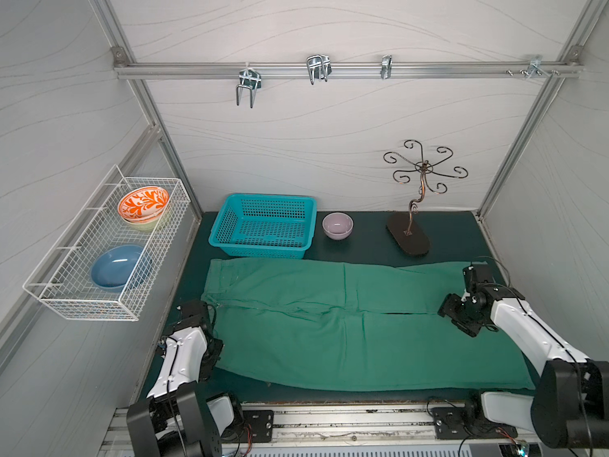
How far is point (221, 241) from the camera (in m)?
1.06
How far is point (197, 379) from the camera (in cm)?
50.9
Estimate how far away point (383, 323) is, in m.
0.93
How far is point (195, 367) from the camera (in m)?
0.52
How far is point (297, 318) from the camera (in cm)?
93.3
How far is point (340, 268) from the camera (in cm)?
104.6
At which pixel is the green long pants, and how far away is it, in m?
(296, 324), 0.917 m
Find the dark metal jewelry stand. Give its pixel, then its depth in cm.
(401, 226), 115.2 cm
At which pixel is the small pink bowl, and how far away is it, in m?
(335, 225), 1.145 m
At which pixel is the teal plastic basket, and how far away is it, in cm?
(246, 225), 119.1 cm
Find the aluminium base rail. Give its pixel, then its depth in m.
(283, 427), 0.760 m
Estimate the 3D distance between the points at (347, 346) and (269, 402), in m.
0.26
